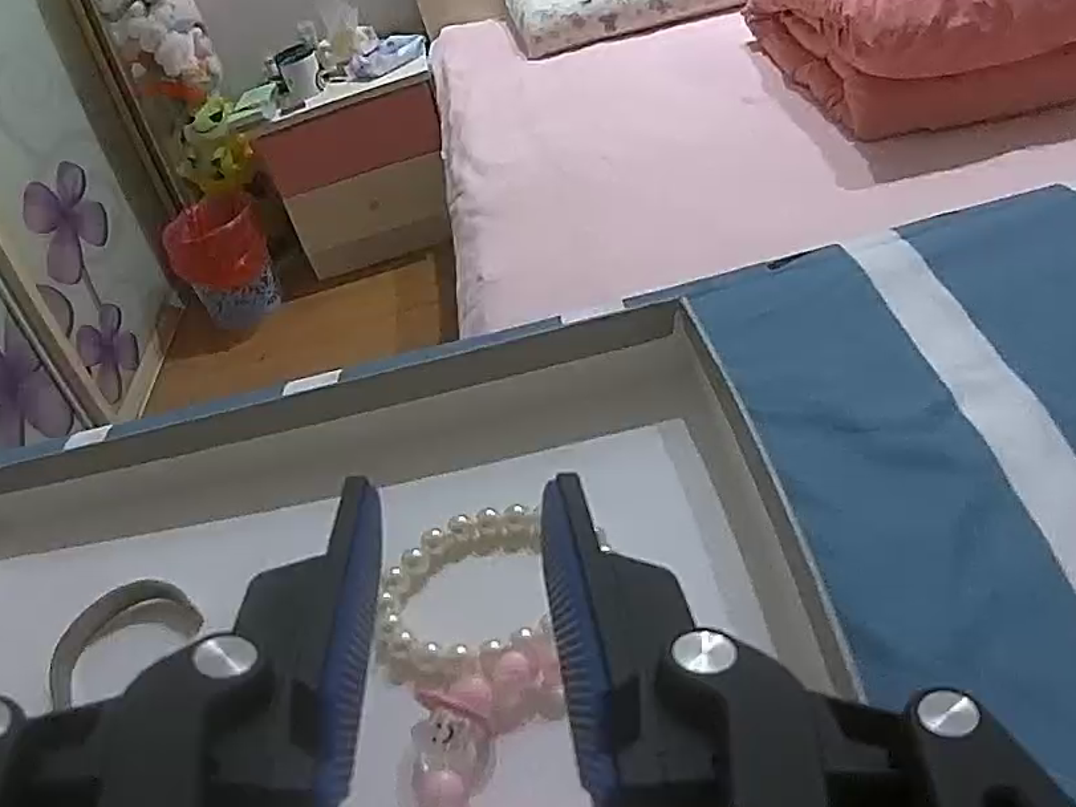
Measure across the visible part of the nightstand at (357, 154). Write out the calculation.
Actual size ≈ 45.1 cm
Edge pixels: (335, 85), (390, 257)
Apparent size = √((390 − 335)² + (257 − 85)²) = 181 px
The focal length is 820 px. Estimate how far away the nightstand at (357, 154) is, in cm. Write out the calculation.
Depth = focal length × actual size / apparent size = 820 × 45.1 / 181 = 204.3 cm
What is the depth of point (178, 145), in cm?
206.2
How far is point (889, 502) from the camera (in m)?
0.216
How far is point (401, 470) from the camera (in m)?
0.293
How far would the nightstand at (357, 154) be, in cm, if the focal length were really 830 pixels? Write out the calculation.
Depth = focal length × actual size / apparent size = 830 × 45.1 / 181 = 206.8 cm
